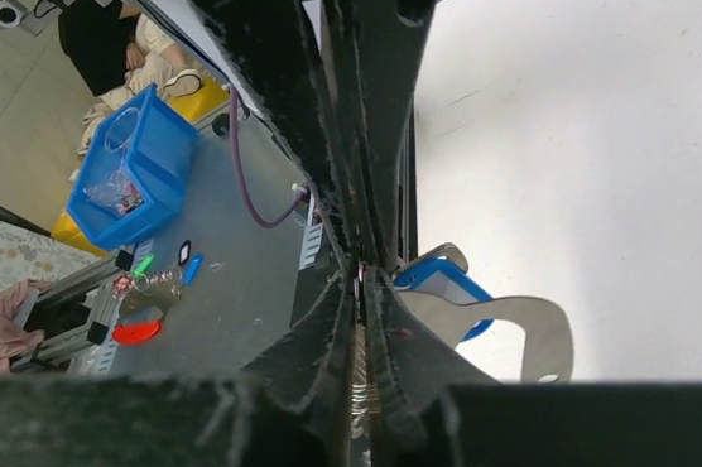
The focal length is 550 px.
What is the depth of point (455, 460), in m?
0.032
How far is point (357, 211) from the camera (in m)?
0.136
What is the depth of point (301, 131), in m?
0.116
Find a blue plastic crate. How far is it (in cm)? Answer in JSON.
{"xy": [145, 139], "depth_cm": 84.6}
